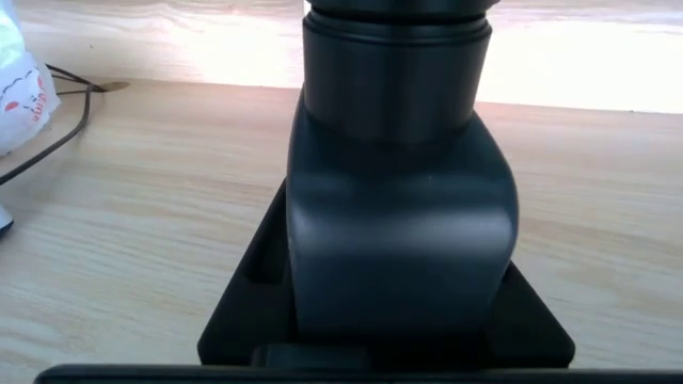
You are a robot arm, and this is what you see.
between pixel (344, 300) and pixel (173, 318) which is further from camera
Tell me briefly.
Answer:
Out of pixel (344, 300) and pixel (173, 318), the one further from the camera is pixel (173, 318).
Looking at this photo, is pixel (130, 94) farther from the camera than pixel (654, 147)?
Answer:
Yes.
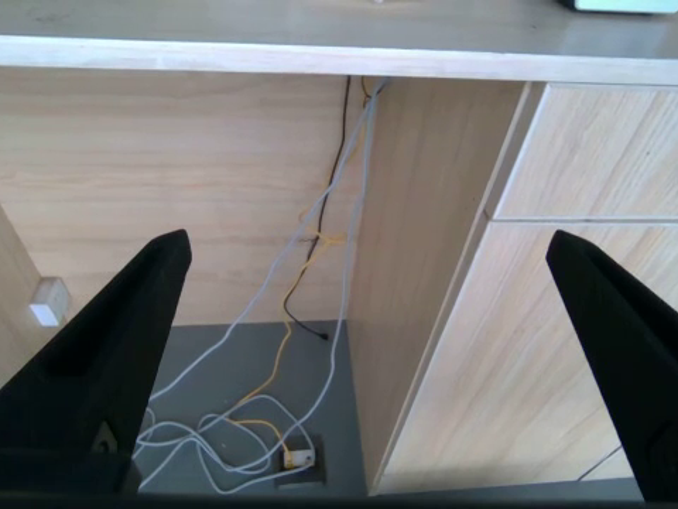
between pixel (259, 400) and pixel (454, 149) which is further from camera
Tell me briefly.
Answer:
Out of pixel (259, 400) and pixel (454, 149), the one further from the camera is pixel (259, 400).
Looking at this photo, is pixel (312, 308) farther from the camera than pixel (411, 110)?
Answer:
Yes.
